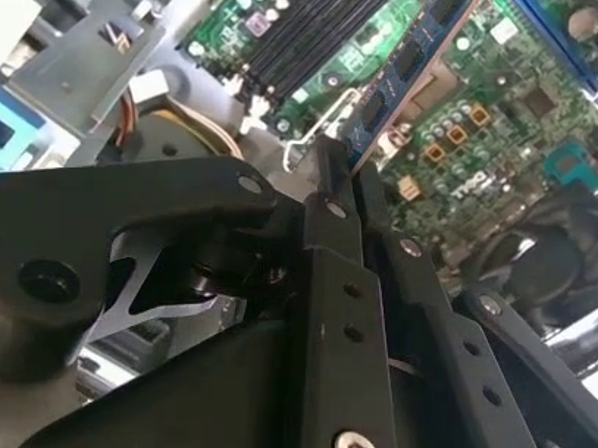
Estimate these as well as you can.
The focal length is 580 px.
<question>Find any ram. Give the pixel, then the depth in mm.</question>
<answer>x=428, y=53, 135 millimeters</answer>
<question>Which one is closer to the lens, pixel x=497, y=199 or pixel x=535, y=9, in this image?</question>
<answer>pixel x=535, y=9</answer>
